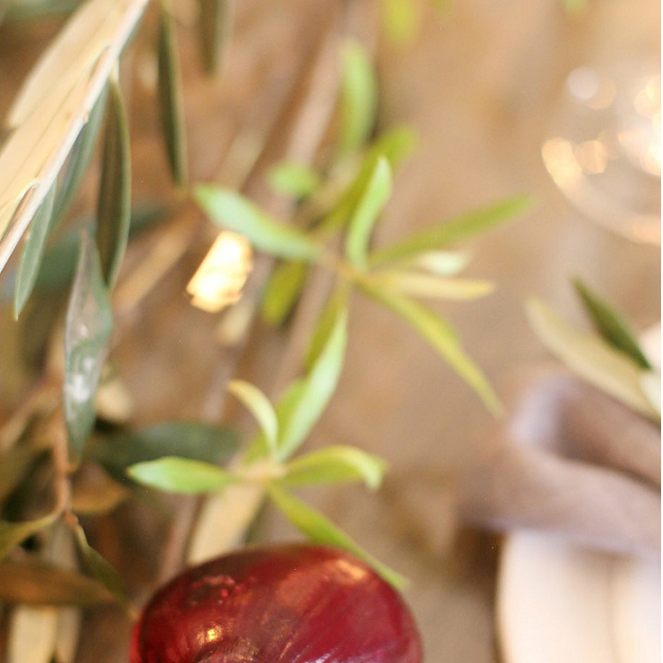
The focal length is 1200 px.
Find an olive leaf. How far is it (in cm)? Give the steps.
Location: (85, 344)
Edge pixels: (79, 453), (87, 232)
Size in pixels = sqrt((87 - 79)^2 + (453 - 232)^2) = 221 px
Physical size: about 5.9 cm
Depth = focal length * physical size / size in pixels = 1200 * 5.9 / 221 = 32.0 cm
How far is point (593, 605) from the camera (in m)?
0.364
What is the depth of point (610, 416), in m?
0.377
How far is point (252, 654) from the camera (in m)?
0.290
